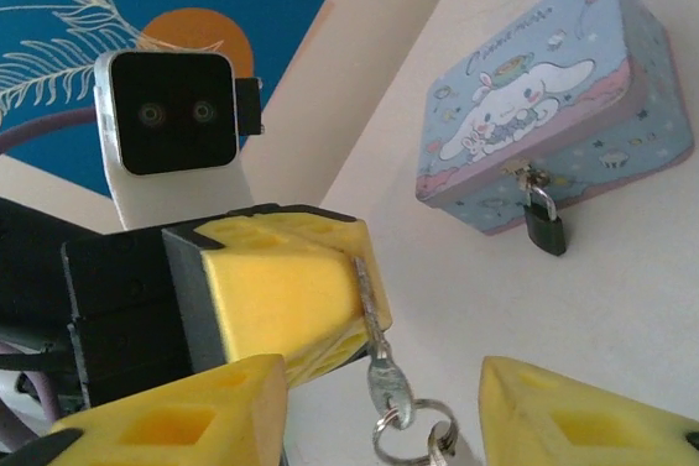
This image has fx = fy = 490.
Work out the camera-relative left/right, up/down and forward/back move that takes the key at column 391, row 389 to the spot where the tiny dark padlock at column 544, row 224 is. 11.0 centimetres right; 3.0 centimetres up; 20.9 centimetres forward
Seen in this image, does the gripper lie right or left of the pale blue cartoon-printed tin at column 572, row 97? left
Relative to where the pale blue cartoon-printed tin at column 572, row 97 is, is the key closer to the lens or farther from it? closer
